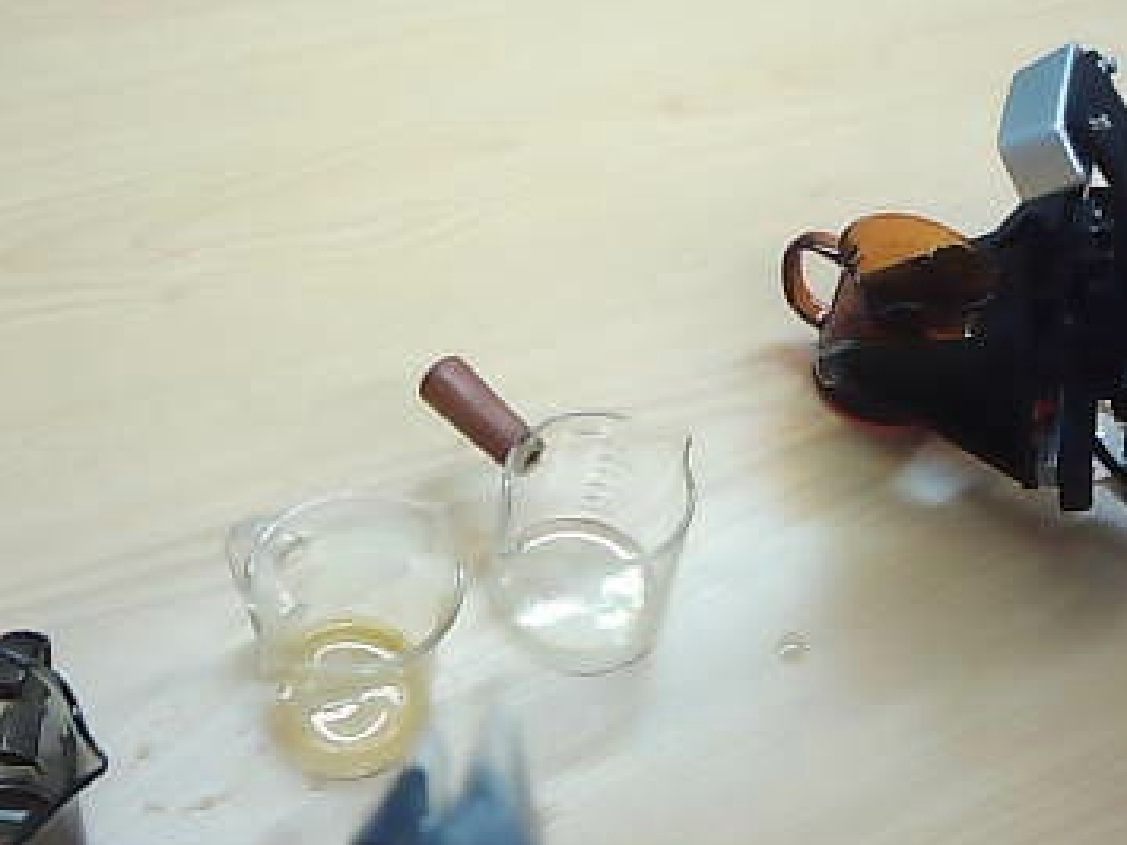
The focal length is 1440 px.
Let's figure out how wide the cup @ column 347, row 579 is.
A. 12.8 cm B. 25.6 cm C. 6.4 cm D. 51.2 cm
C.
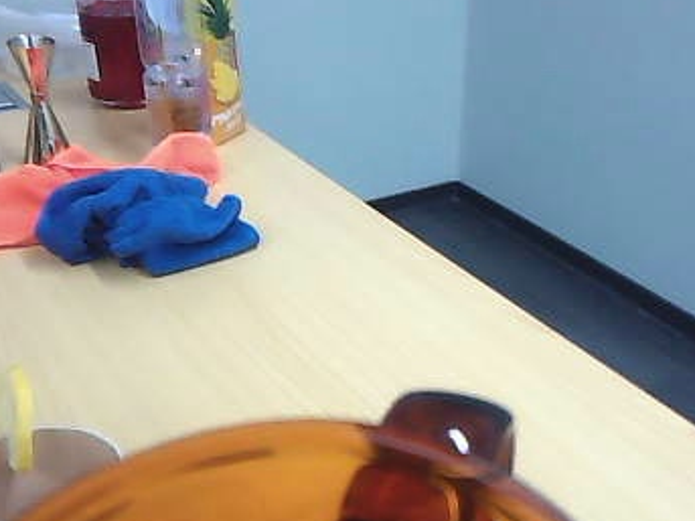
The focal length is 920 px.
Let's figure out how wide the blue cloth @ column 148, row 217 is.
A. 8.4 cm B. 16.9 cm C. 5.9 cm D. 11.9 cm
A.
